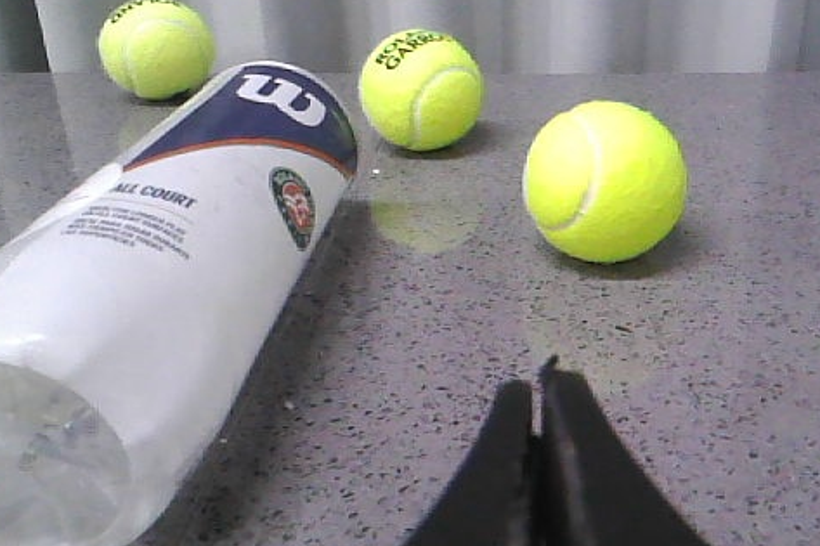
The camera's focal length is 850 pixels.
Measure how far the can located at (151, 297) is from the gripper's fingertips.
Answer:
The gap is 5.3 in.
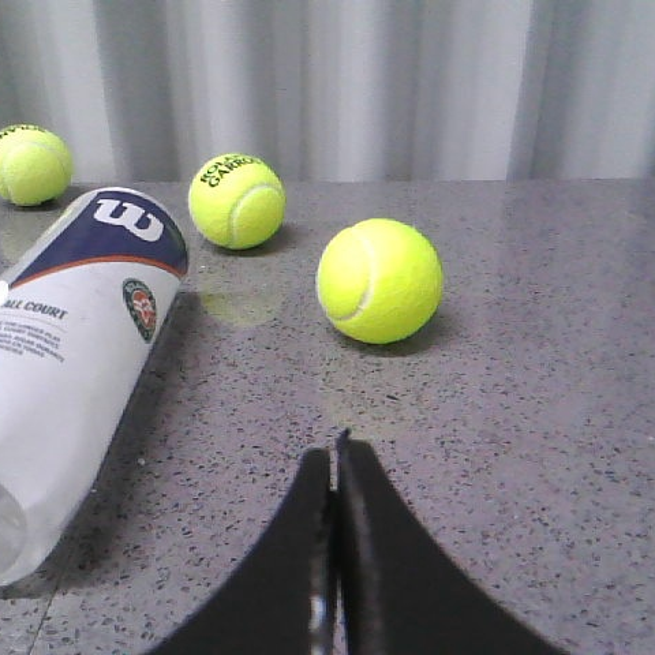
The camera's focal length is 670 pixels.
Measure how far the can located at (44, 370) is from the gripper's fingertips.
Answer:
The gap is 5.9 in.
